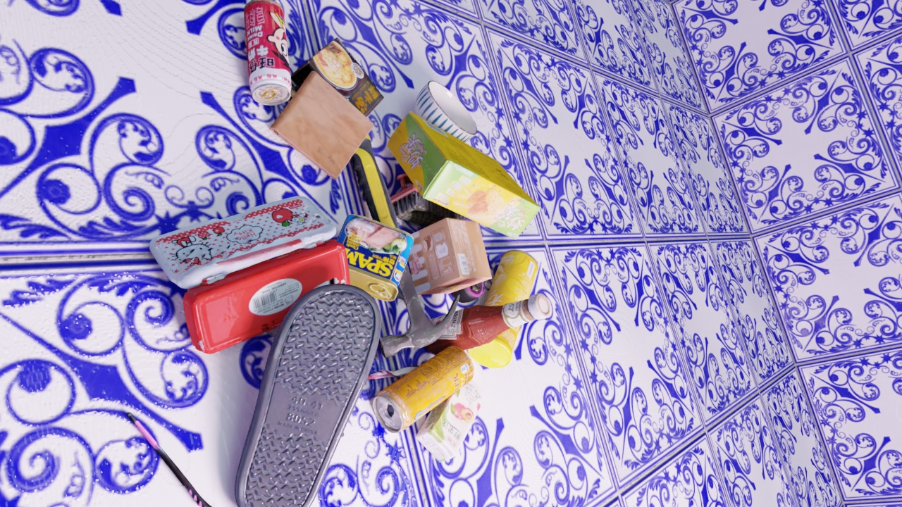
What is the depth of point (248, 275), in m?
0.694
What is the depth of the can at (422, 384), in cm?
87.3
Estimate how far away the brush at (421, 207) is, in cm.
102.4
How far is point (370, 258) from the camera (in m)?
0.828
